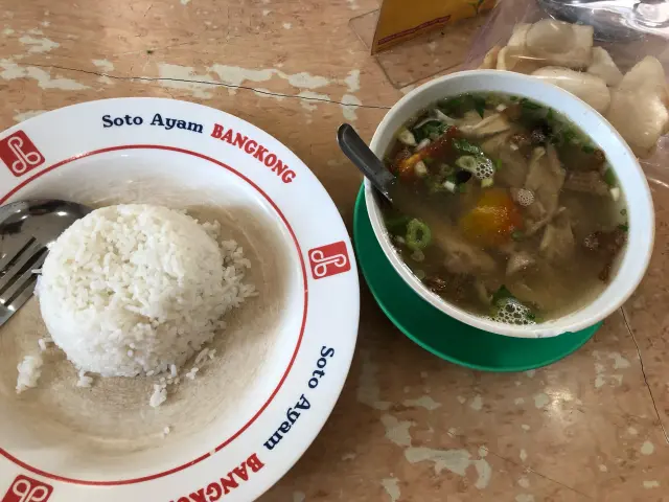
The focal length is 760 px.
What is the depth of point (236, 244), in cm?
41.3
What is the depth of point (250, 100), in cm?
45.6
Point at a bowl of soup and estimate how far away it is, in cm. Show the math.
Pixel: (510, 204)
Opposite edges: (387, 116), (633, 290)
Span in the image = sqrt((633 - 387)**2 + (290 - 116)**2) = 301 px
True span ~ 15.3 cm
Distance = focal length * true span / span in the image = 760 * 15.3 / 301 = 38.6 cm
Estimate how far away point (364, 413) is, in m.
0.382
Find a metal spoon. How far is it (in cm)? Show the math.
Pixel: (365, 160)
Opposite edges: (339, 128), (392, 201)
Span in the image = sqrt((392 - 339)**2 + (201 - 128)**2) = 90 px
True span ~ 4.3 cm
Distance = focal length * true span / span in the image = 760 * 4.3 / 90 = 36.3 cm
